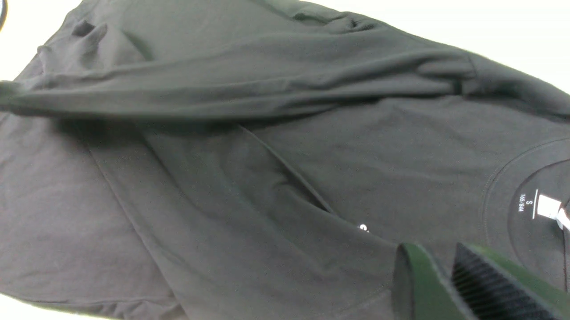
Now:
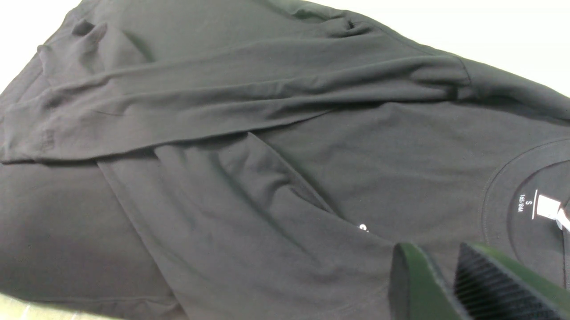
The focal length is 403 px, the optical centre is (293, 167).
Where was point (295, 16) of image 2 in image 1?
[295, 18]
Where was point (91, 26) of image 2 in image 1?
[91, 26]
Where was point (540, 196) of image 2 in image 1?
[541, 196]
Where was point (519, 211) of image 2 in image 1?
[519, 211]
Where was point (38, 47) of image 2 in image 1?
[38, 48]
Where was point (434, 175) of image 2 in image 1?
[434, 175]
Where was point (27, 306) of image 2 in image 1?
[28, 307]
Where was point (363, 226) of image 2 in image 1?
[363, 227]
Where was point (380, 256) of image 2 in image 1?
[380, 257]
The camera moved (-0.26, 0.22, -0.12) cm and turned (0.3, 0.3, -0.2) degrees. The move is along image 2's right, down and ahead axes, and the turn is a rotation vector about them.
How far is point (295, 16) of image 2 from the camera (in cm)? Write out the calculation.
Same point in image 1: (295, 18)
Lens distortion: small
With the camera's turn undone = (295, 18) rotated by (-0.3, -0.3, 0.2) degrees = (293, 20)
Shift in y = 20 - 16 = 4 px, too small to triangulate
Depth ≈ 53.3 cm
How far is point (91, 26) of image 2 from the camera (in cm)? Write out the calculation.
Same point in image 1: (91, 26)
Lens distortion: small
With the camera's turn undone = (91, 26) rotated by (-0.3, -0.3, 0.2) degrees = (89, 27)
Shift in x = 89 - 91 = -2 px, too small to triangulate
Depth ≈ 56.2 cm
